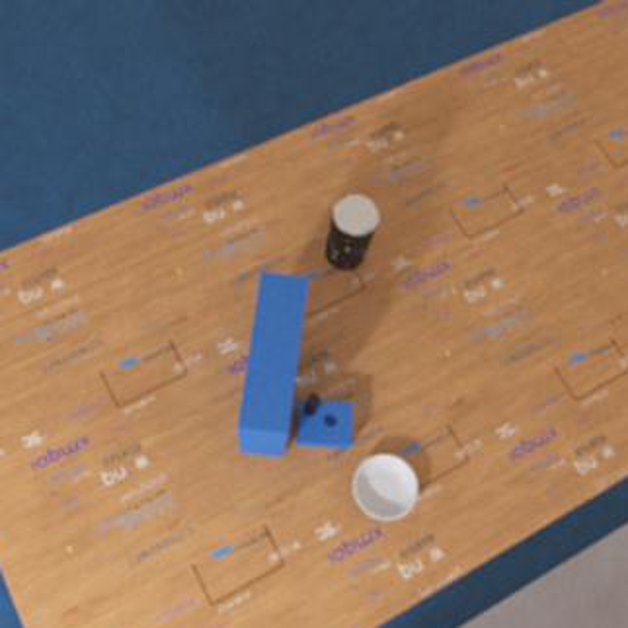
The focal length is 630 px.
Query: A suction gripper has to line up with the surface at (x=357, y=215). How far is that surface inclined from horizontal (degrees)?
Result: Approximately 0 degrees.
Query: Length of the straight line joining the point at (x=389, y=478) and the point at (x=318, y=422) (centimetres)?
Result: Approximately 13.0 cm.
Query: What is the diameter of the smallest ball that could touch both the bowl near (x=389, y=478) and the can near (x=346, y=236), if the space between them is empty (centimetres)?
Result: Approximately 29.4 cm.
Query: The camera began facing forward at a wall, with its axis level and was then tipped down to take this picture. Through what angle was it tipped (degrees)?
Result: Approximately 67 degrees.
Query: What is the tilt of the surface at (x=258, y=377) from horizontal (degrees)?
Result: Approximately 0 degrees.
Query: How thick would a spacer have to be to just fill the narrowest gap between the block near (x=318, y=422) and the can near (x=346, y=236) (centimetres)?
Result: Approximately 21.8 cm.
